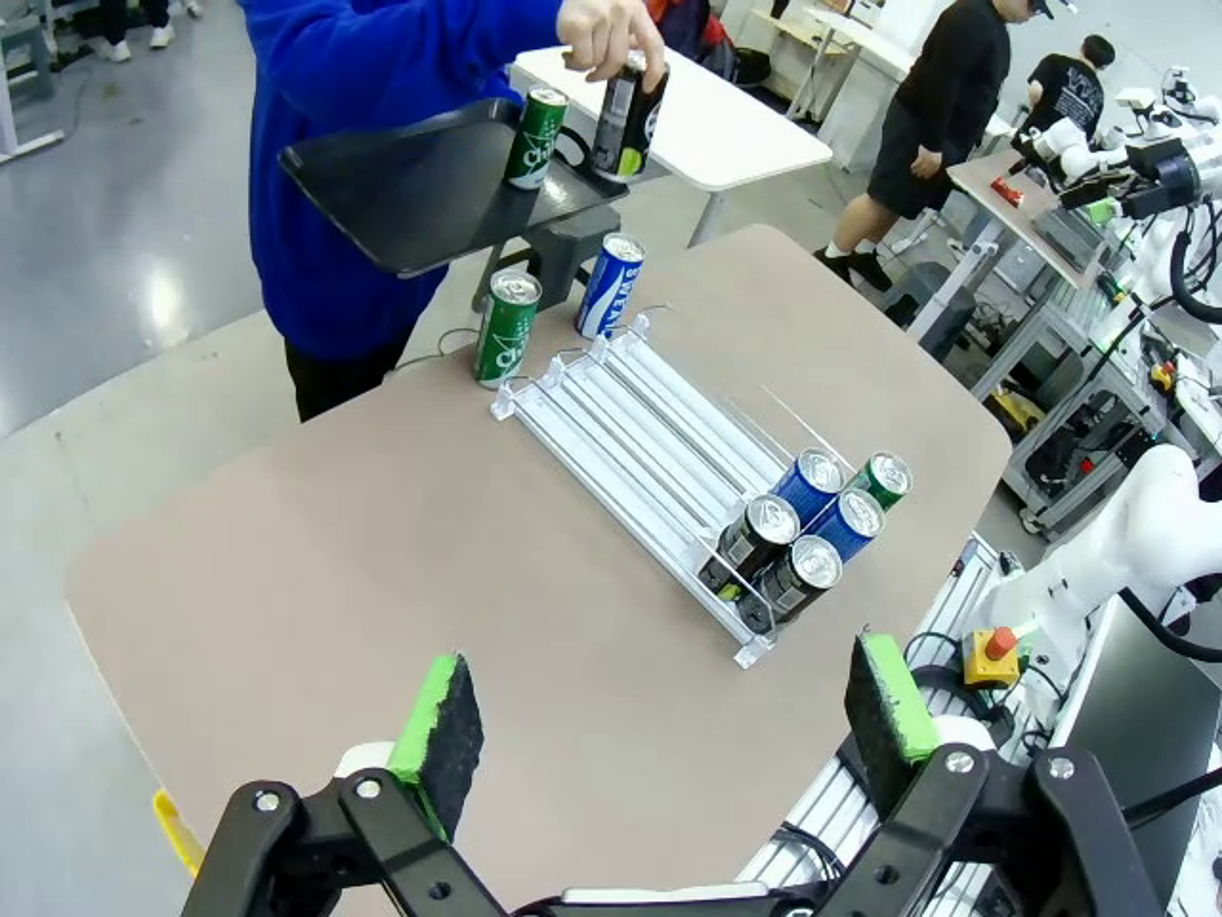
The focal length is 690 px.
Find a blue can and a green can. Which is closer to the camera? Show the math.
Blue can: pixel (812, 482), depth: about 61.9 cm
Green can: pixel (545, 109), depth: about 74.7 cm
Depths: 61.9 < 74.7
Answer: blue can
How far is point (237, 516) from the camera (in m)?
0.578
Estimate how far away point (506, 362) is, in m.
0.729
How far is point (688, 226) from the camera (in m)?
2.795
